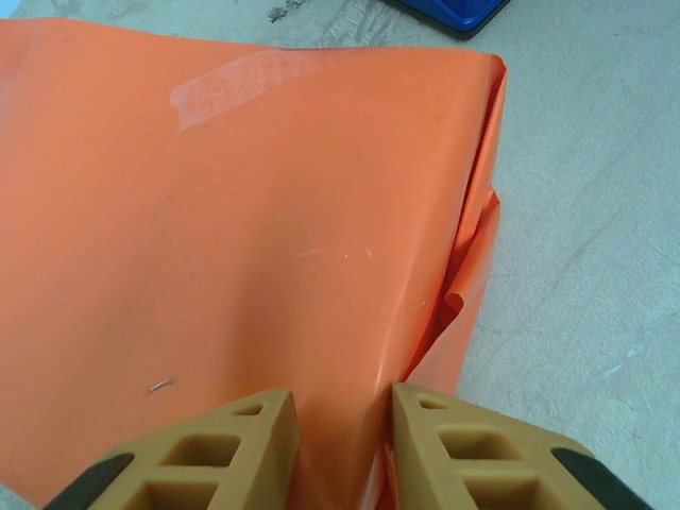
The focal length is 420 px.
Q1. Please report the distance between the fingertips and the paper at (213, 234). Roughly is fine.
A1. Approximately 0.05 metres.

